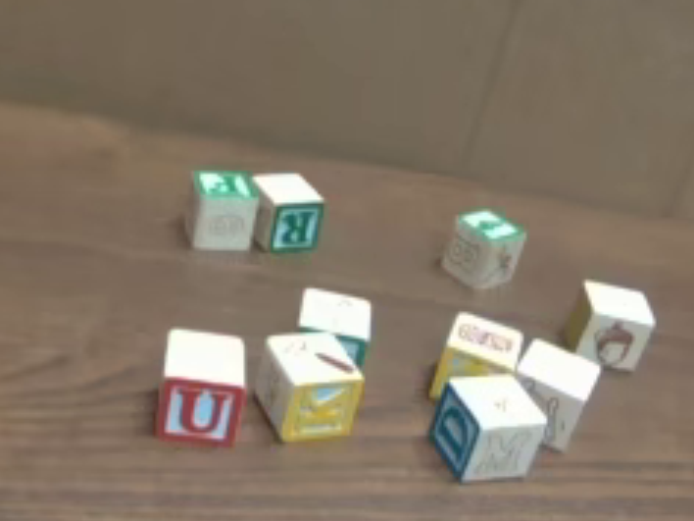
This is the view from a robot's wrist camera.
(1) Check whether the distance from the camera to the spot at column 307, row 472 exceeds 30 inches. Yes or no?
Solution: no
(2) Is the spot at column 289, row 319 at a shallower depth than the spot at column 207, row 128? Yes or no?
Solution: yes
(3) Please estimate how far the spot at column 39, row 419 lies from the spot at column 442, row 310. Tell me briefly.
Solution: roughly 8.4 inches
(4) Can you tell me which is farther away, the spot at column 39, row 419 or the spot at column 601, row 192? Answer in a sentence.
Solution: The spot at column 601, row 192 is farther.
